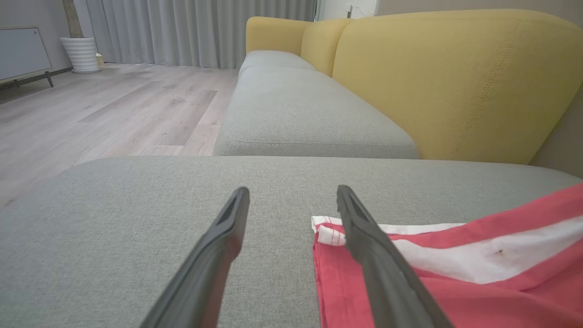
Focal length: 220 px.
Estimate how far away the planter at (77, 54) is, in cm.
227.9
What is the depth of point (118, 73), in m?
2.53
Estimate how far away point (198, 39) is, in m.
3.10
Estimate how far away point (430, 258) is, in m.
0.19
